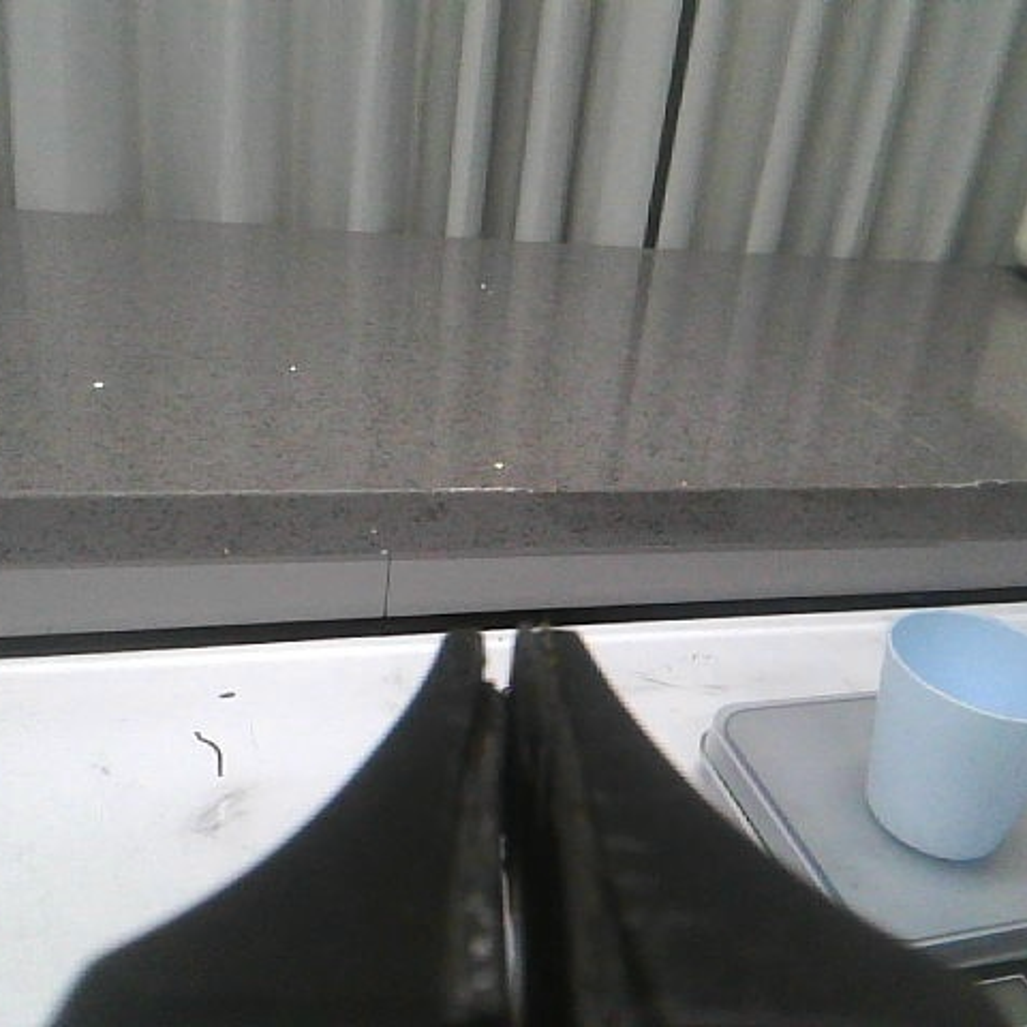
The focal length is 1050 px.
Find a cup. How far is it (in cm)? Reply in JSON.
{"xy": [955, 758], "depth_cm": 41.1}
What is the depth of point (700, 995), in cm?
5.7
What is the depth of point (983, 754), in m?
0.406
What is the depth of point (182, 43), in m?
1.068
